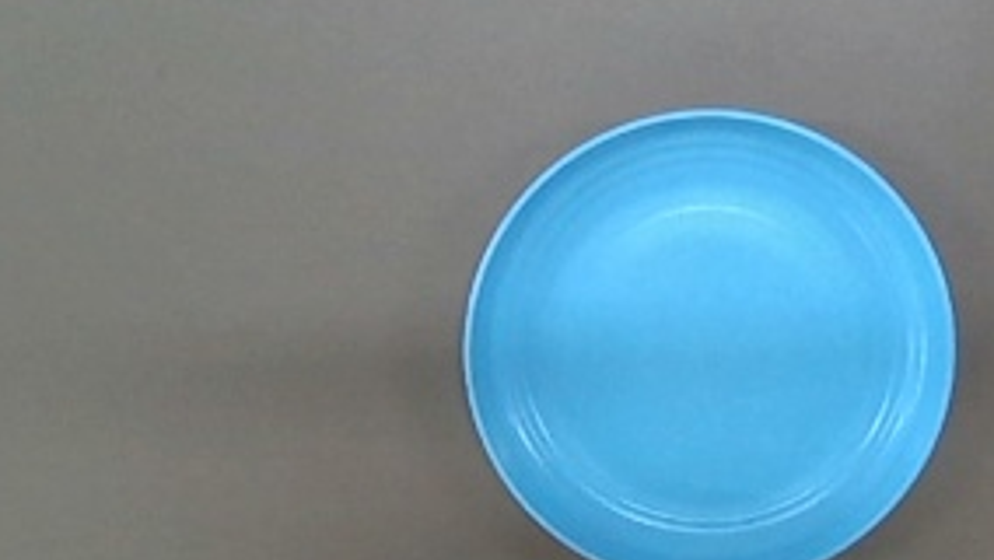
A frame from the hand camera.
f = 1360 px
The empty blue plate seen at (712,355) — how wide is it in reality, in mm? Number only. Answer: 198
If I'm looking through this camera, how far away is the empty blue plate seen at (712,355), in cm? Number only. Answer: 56.5
